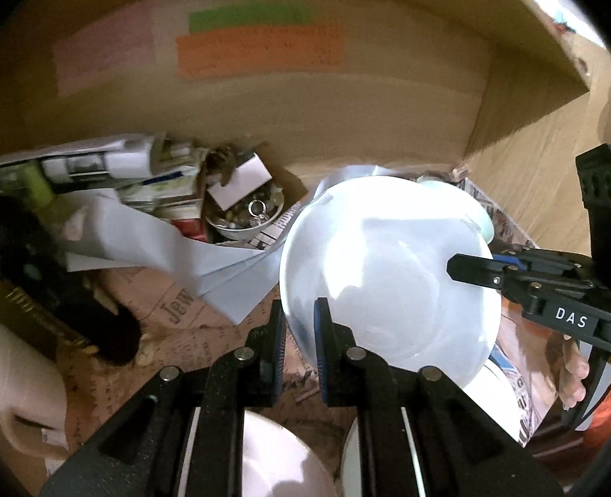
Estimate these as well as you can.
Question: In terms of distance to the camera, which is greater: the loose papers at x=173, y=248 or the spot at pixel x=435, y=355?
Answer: loose papers at x=173, y=248

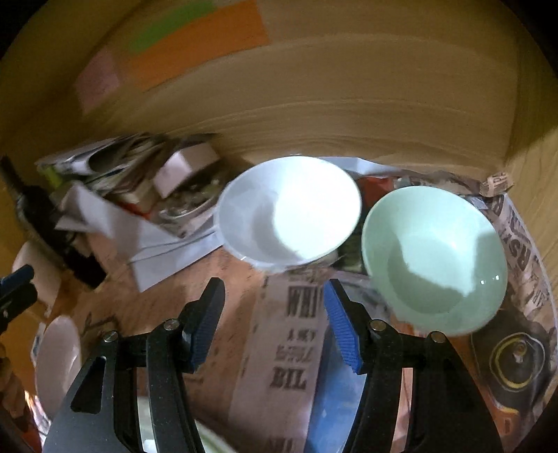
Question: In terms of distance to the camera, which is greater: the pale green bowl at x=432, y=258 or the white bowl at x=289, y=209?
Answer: white bowl

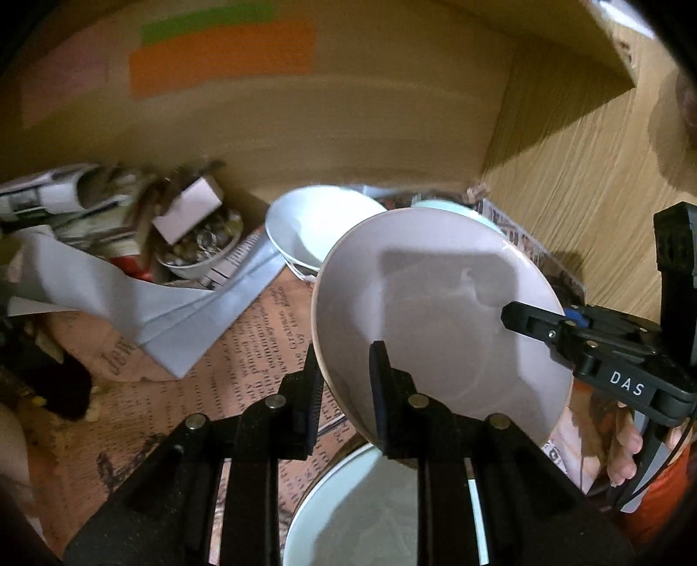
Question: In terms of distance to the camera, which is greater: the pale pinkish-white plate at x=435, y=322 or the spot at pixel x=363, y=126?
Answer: spot at pixel x=363, y=126

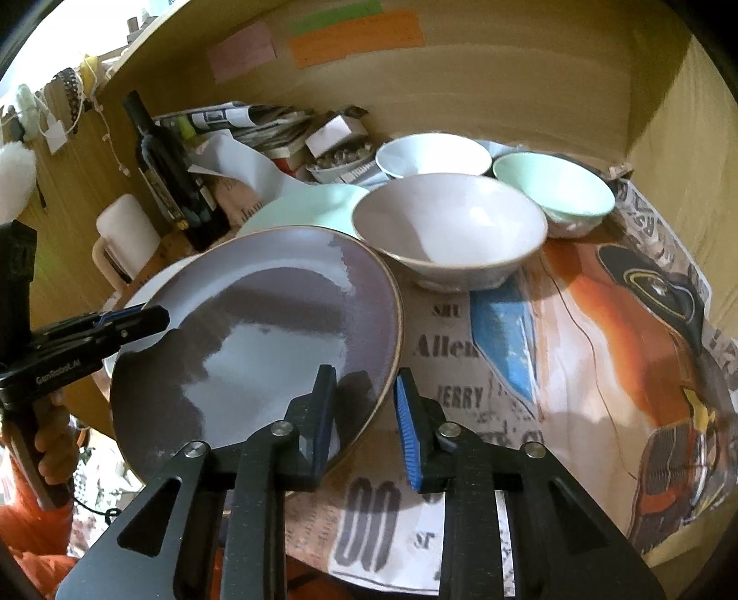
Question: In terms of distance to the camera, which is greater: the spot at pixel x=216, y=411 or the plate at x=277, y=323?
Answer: plate at x=277, y=323

